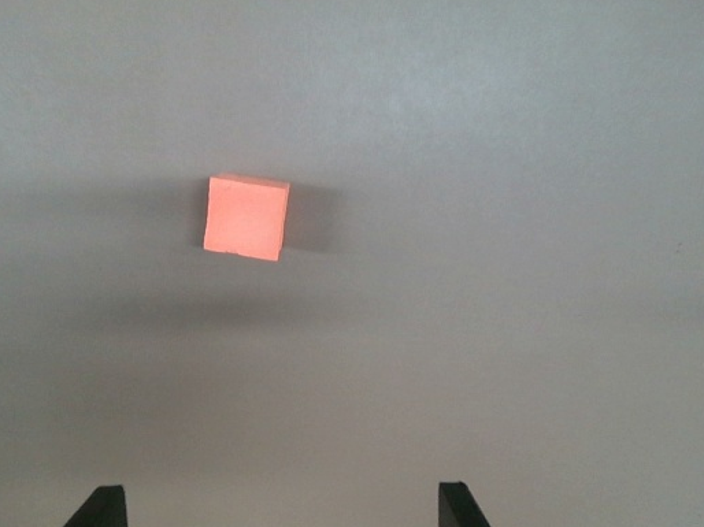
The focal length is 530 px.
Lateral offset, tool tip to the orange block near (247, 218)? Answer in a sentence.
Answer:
Measured left/right from the fingertips, the orange block near (247, 218) sits 1.7 inches to the left.
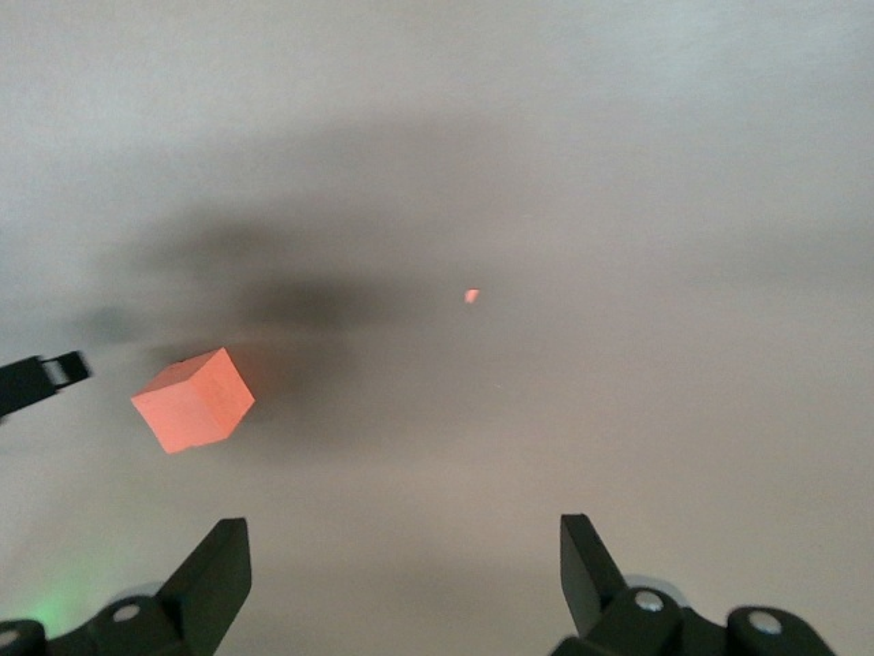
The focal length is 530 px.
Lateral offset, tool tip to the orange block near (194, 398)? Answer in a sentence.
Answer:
Measured left/right from the fingertips, the orange block near (194, 398) sits 7.0 inches to the left.
